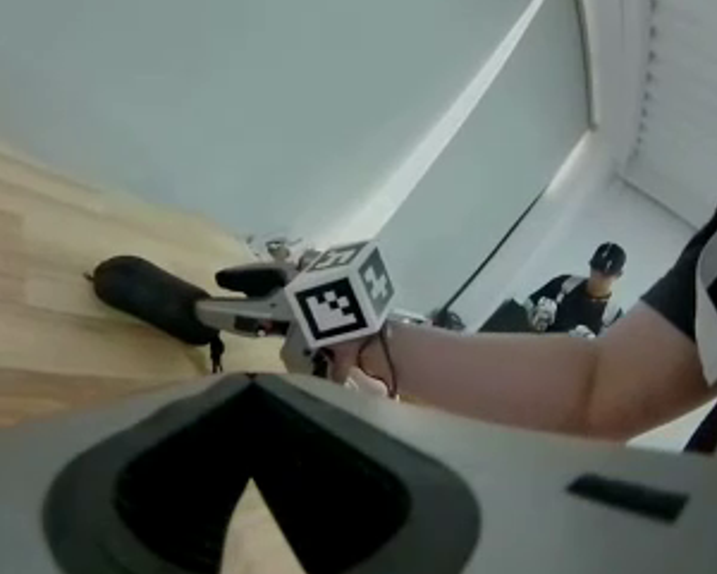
the surface at (491, 178) distance from viewpoint = 2.08 m
the surface at (493, 326) vs the surface at (254, 163) closest = the surface at (254, 163)
the surface at (290, 199) camera distance = 1.20 m
sensor-to-surface at (577, 142) distance = 2.65 m
the surface at (495, 123) or the surface at (287, 58) nearer camera = the surface at (287, 58)
